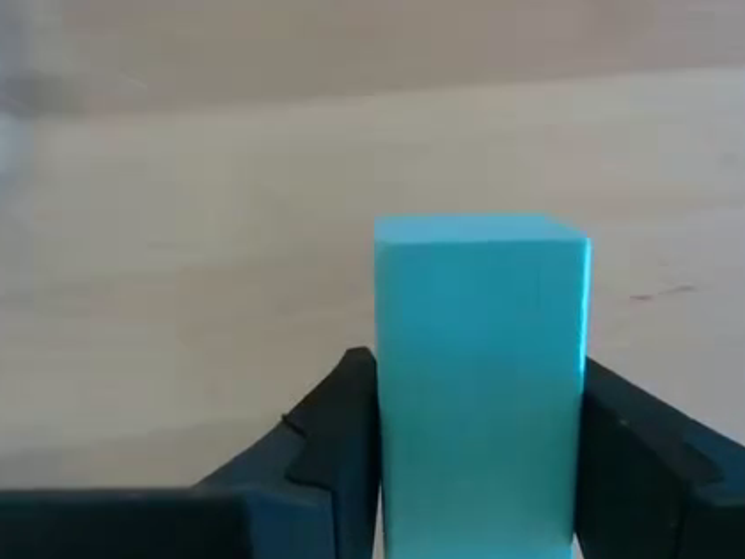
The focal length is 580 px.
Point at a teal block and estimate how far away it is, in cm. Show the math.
Pixel: (483, 275)
Edges: (380, 403), (579, 403)
Size in pixels = 579 − 380 = 199 px
True size ≈ 2.9 cm
Distance = focal length × true size / size in pixels = 580 × 2.9 / 199 = 8.5 cm
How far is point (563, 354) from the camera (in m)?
0.08
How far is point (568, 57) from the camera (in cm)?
19.3
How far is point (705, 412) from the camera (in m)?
0.22
